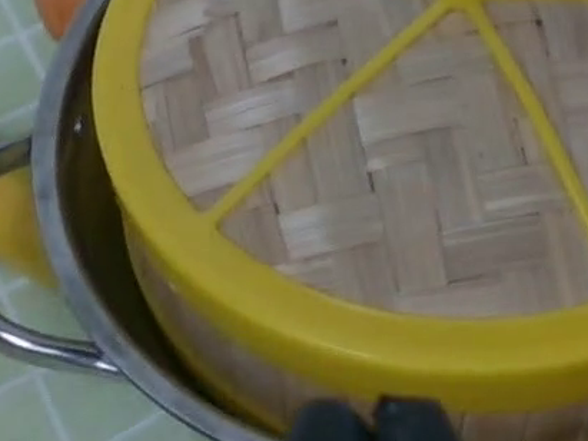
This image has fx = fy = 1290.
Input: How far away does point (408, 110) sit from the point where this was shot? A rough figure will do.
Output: About 0.34 meters.
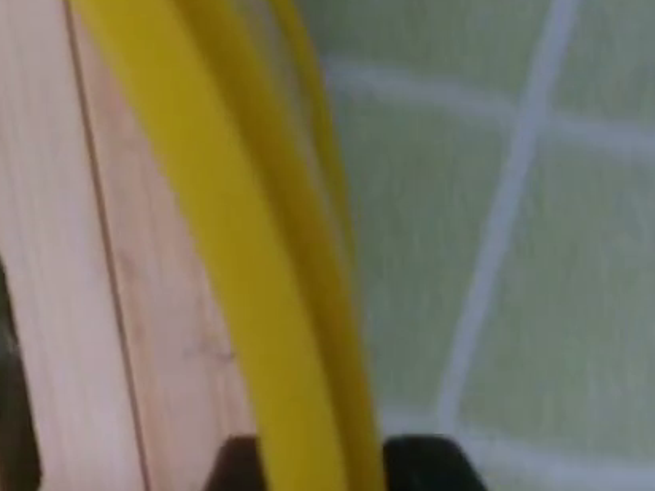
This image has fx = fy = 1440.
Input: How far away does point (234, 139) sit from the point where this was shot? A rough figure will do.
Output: About 0.08 meters.
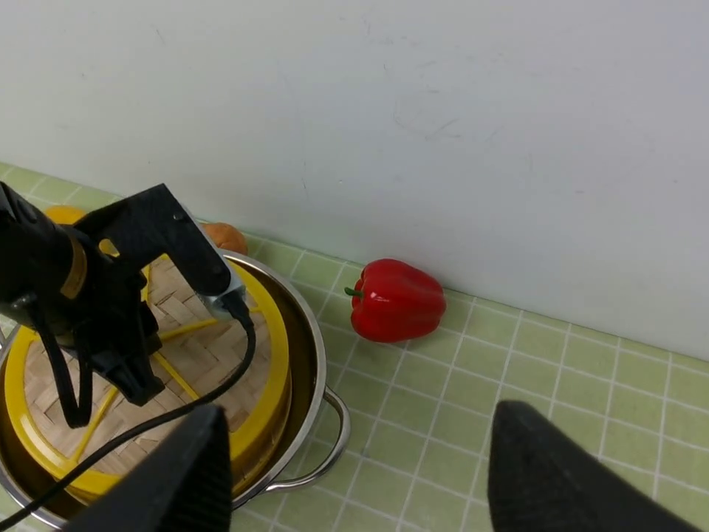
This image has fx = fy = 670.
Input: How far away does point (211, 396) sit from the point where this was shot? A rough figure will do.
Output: About 0.51 meters.
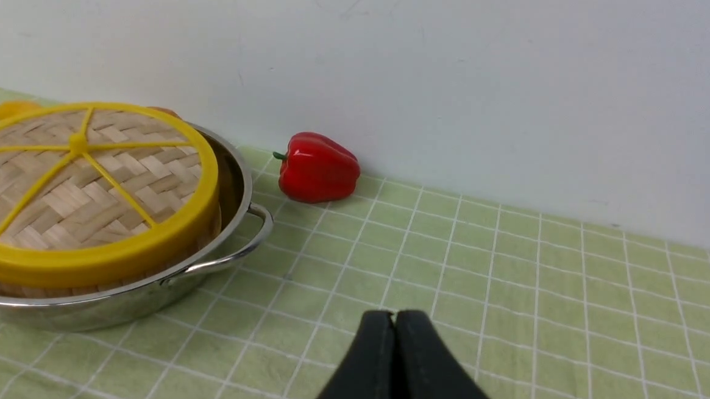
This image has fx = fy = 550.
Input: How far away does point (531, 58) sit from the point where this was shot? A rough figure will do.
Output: About 0.56 meters.
